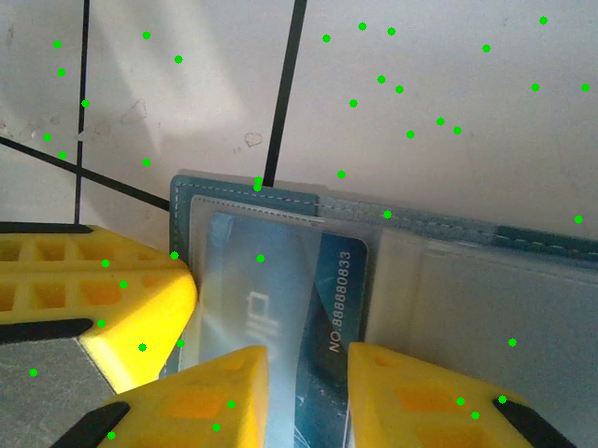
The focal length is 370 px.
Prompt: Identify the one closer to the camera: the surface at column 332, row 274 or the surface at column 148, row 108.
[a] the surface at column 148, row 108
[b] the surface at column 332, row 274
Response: [b]

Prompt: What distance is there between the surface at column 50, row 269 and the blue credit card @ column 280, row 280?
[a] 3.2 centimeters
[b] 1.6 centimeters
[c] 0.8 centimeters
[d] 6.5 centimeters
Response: [d]

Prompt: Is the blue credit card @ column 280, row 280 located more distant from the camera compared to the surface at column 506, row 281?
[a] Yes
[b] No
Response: [a]

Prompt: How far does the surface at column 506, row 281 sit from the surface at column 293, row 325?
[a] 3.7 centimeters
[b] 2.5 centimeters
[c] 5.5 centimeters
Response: [c]

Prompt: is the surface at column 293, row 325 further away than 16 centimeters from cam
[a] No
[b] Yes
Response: [a]

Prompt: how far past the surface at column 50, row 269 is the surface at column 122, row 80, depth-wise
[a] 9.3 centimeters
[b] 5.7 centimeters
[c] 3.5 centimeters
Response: [c]

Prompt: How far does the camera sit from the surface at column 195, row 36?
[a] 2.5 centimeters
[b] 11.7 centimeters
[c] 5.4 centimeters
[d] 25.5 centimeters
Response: [b]

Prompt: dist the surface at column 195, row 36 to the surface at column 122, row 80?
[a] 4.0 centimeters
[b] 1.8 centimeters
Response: [a]

